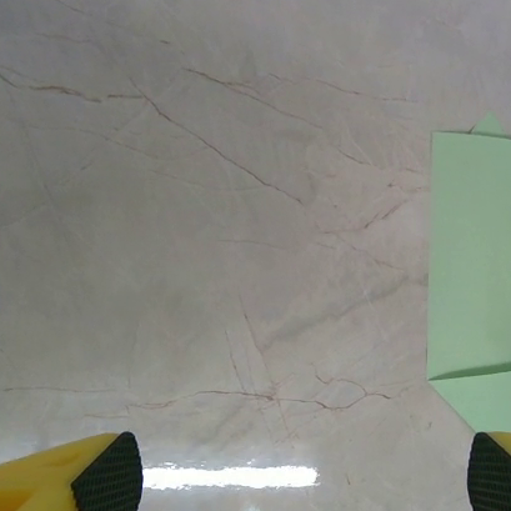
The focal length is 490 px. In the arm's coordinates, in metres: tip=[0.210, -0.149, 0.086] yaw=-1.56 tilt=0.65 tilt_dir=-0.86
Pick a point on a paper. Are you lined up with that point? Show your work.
Paper: pixel (507, 196)
Going straight down, the gripper lands at: (188, 375)
Gap right in the picture: about 0.143 m
Gap up in the picture: about 0.060 m
Picture right, in the arm's axes = (cos(yaw), sin(yaw)) = (cos(-1.56), sin(-1.56)) = (0.011, -1.000)
Picture up, in the arm's axes = (-sin(yaw), cos(yaw)) = (1.000, 0.011)
Move = gap right * picture right + gap up * picture up = 0.143 * (0.011, -1.000) + 0.060 * (1.000, 0.011) = (0.062, -0.142) m
Target = tip + move = (0.210, -0.149) + (0.062, -0.142) = (0.272, -0.291) m
Distance to move = sqrt(0.062^2 + (-0.142)^2) = 0.155 m
Lined up (within 0.02 m)? 0.155 >= 0.02, so no
